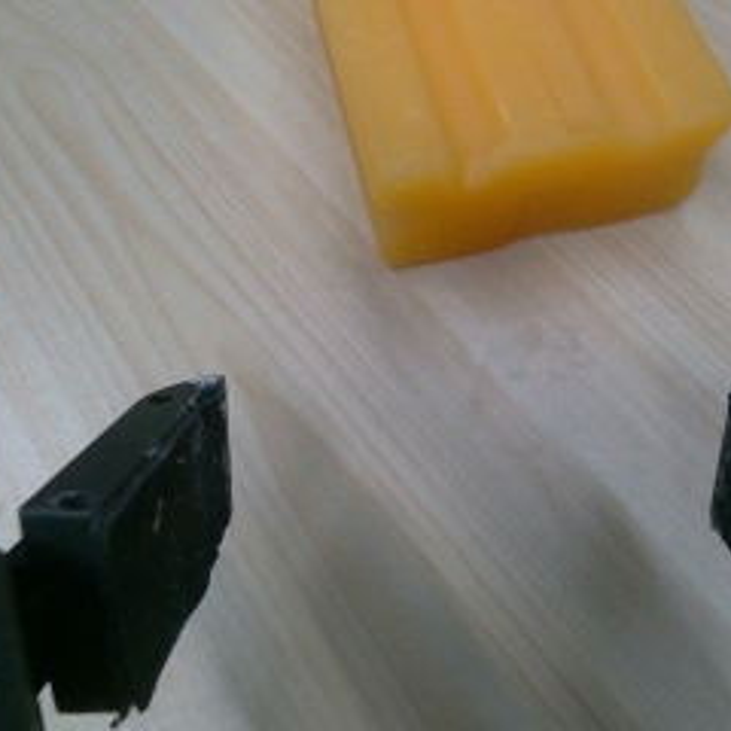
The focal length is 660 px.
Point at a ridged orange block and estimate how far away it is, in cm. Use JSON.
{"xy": [540, 111], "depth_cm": 12.4}
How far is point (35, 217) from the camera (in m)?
0.15
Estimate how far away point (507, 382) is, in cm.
13.3
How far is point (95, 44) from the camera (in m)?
0.17
